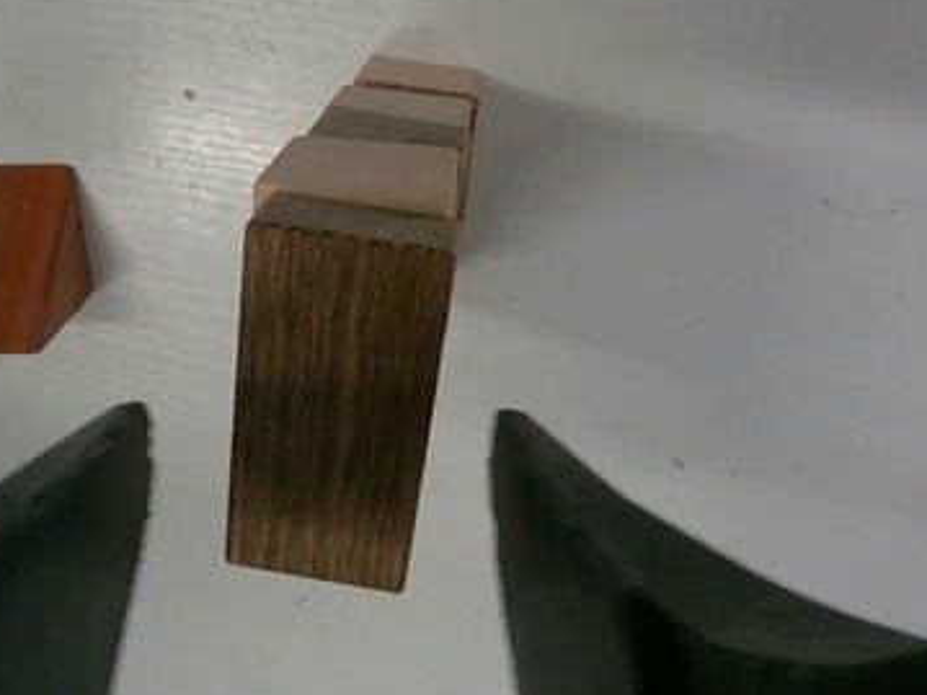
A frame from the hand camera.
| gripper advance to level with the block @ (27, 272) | 11.2 centimetres |
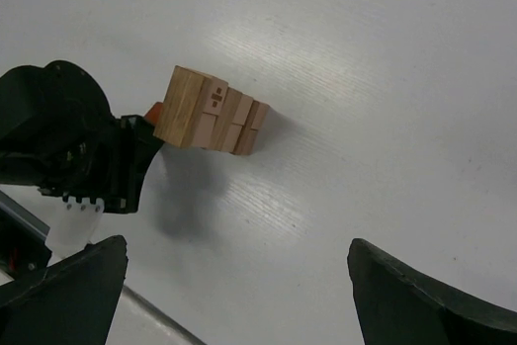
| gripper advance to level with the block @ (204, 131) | 17.5 centimetres |
